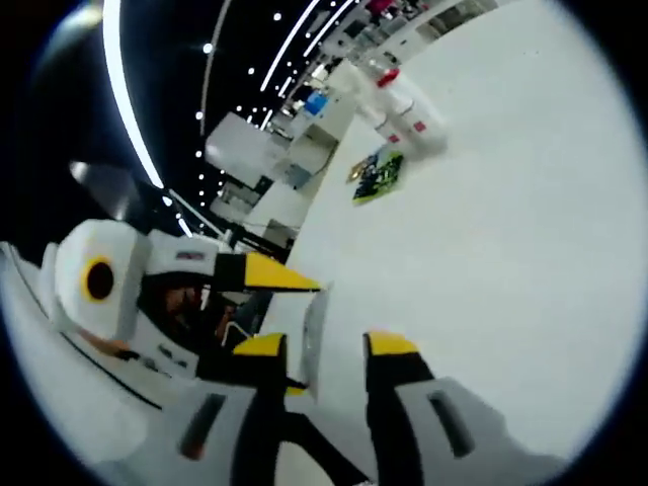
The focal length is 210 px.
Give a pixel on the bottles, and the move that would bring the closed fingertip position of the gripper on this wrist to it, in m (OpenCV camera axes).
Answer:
[395,101], offset (0.081, -0.236, 0.096)

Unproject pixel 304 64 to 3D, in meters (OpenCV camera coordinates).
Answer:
(-0.523, -4.485, 4.014)

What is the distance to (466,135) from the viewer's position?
214 millimetres

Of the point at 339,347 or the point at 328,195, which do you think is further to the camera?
the point at 328,195

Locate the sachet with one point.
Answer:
(313, 339)

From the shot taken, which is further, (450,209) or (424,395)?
(450,209)

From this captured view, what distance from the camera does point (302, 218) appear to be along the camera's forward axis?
213.6cm

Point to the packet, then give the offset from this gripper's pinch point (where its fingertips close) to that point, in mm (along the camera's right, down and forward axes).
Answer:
(377,174), offset (86, -177, 245)

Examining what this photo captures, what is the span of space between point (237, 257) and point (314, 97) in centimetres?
310.7

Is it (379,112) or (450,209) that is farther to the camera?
(379,112)

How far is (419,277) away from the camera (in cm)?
19.8

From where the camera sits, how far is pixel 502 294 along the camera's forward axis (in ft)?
0.38

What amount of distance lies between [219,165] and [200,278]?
5.17 m

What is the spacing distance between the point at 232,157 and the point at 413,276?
4720 mm

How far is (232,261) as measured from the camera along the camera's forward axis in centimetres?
11.7

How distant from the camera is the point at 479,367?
10.2 centimetres

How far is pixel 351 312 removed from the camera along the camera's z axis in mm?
259

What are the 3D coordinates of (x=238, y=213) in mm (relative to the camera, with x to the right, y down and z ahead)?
(-2103, -654, 4848)

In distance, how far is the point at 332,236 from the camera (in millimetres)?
415

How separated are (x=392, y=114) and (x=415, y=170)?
8.9cm
